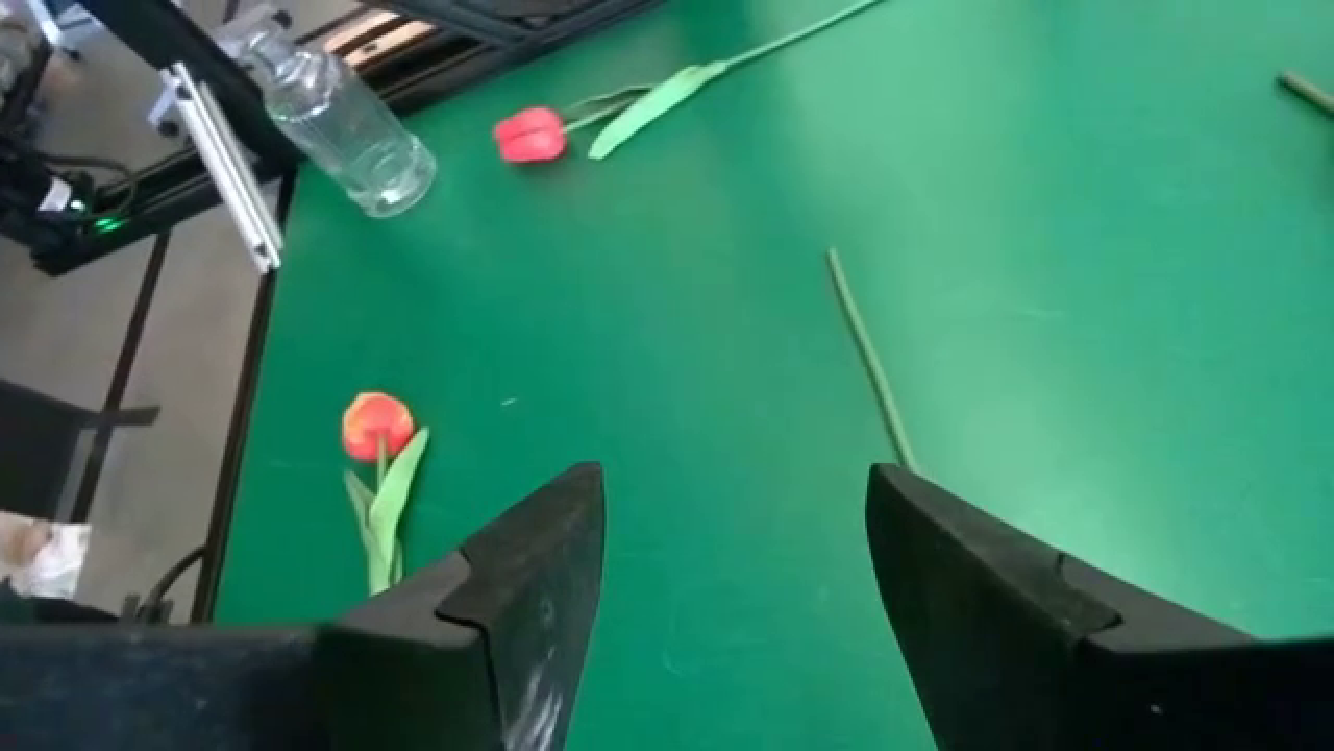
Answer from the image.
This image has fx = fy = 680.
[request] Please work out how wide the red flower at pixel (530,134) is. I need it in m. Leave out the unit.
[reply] 0.044
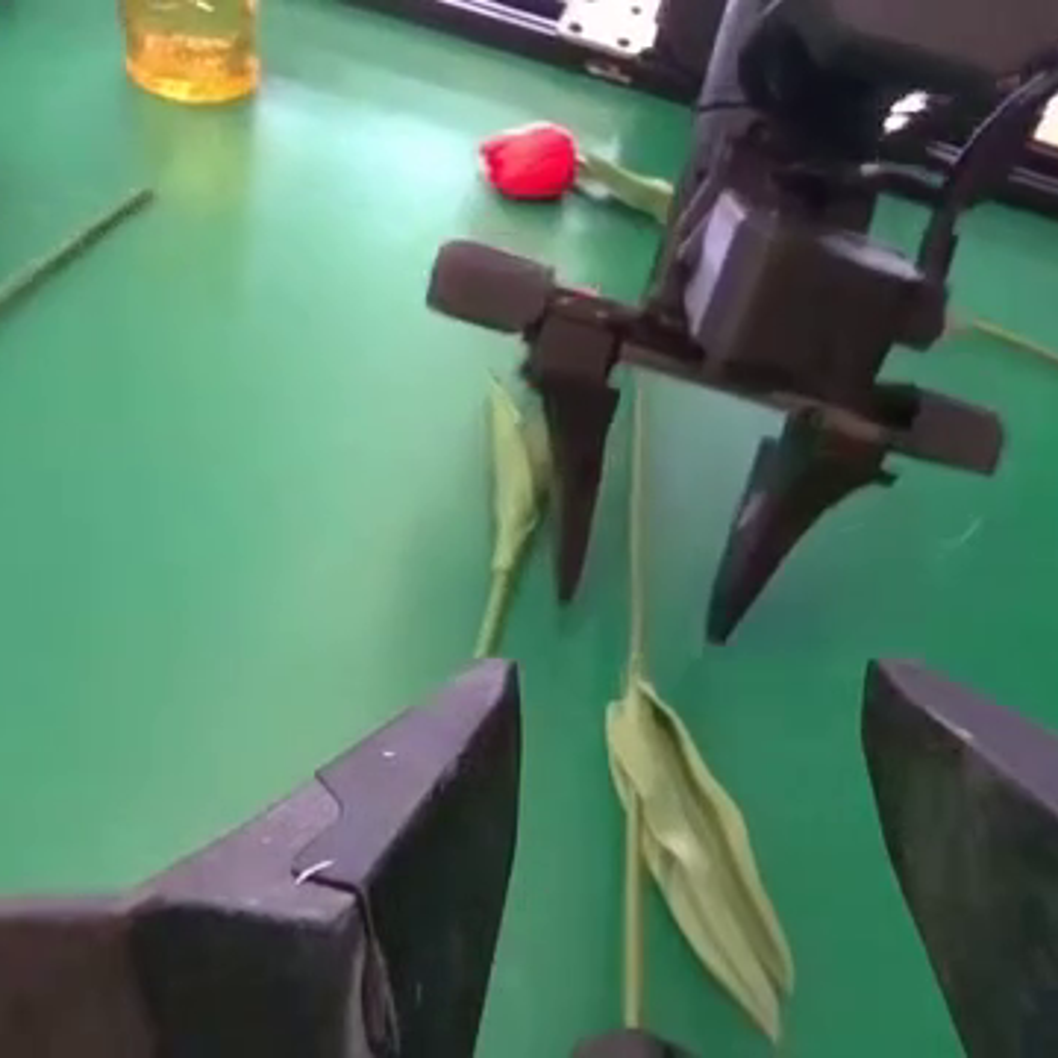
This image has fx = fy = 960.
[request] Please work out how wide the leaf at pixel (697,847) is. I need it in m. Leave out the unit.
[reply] 0.028
